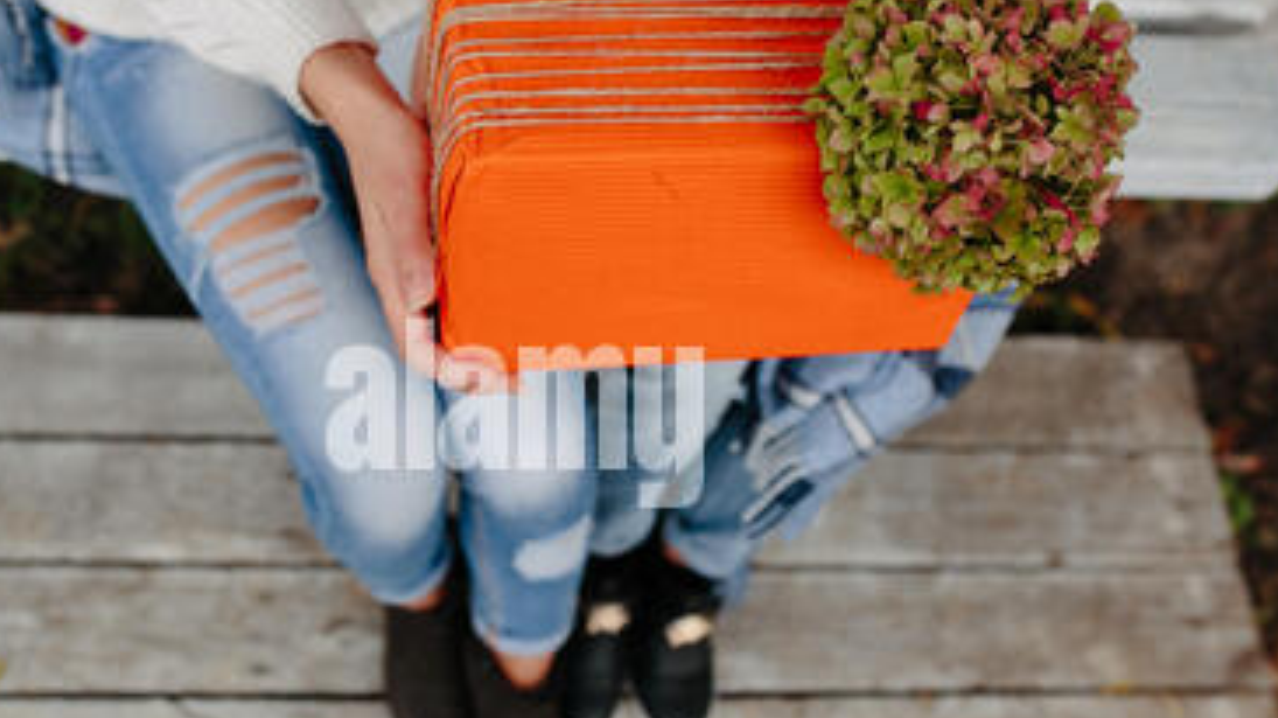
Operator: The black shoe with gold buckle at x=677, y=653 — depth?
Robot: Roughly 5.6 ft from the viewpoint.
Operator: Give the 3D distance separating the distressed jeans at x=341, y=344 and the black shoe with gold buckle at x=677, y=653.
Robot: I get 1.8 ft.
